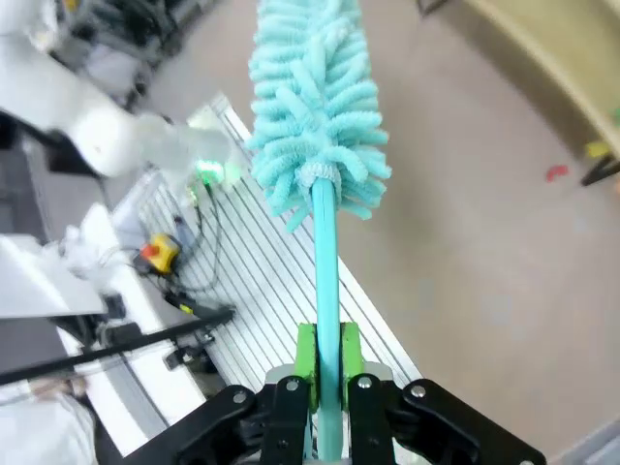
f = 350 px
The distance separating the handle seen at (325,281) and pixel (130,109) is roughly 240 centimeters.
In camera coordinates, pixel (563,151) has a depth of 43 centimeters.
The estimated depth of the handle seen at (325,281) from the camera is 14 centimeters.
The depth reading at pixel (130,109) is 202 centimeters.
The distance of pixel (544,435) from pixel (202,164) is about 90 centimeters.
